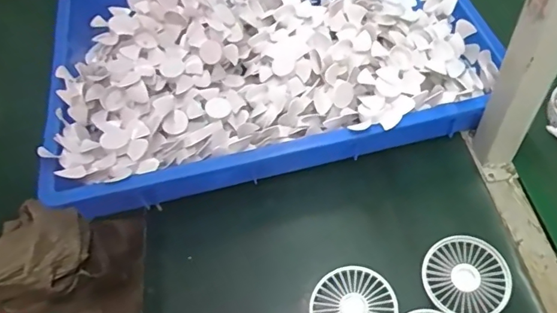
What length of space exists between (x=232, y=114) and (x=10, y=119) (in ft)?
4.95

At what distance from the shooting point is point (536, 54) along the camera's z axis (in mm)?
411

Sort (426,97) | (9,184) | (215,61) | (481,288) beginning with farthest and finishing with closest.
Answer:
(9,184)
(215,61)
(426,97)
(481,288)

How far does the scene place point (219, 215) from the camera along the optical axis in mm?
576

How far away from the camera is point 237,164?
52.3cm

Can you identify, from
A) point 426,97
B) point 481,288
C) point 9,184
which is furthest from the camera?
point 9,184

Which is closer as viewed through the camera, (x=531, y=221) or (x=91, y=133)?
(x=531, y=221)

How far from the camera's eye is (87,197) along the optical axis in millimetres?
522

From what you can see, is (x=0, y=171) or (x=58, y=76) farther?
(x=0, y=171)

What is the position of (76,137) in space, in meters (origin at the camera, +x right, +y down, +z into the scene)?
(-0.231, -0.022, 0.575)

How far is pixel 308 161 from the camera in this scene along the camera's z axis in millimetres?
570

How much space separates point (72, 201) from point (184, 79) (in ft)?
0.69

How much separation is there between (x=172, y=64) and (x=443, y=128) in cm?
36.7

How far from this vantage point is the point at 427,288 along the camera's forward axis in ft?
1.58

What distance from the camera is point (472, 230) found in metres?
0.52

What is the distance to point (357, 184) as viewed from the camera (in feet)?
1.85

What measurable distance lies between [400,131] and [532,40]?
0.584 ft

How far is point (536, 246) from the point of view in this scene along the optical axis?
0.49 metres

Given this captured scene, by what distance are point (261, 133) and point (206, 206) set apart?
116 mm

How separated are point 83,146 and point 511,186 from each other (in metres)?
0.50

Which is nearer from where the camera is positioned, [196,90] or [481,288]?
[481,288]

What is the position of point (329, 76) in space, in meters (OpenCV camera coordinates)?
(0.059, -0.092, 0.534)

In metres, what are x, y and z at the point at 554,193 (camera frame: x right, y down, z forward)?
(0.360, 0.048, 0.578)
